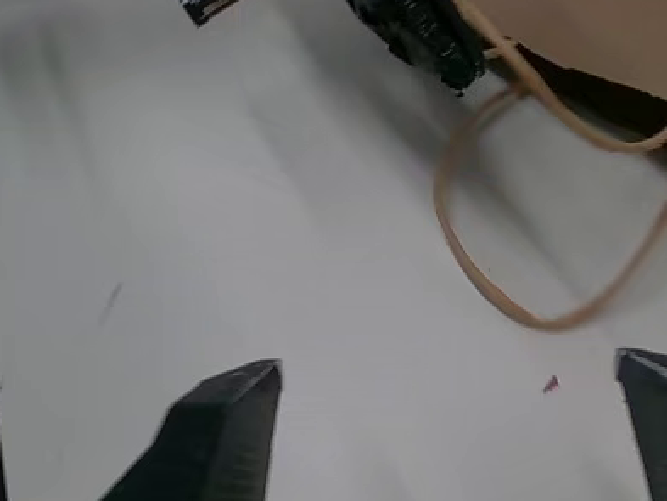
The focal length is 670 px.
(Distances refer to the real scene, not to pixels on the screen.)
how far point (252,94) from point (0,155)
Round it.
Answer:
around 4 inches
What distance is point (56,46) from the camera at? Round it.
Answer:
around 12 inches
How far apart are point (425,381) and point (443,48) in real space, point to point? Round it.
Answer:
around 4 inches
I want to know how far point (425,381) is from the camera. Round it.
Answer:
around 8 inches
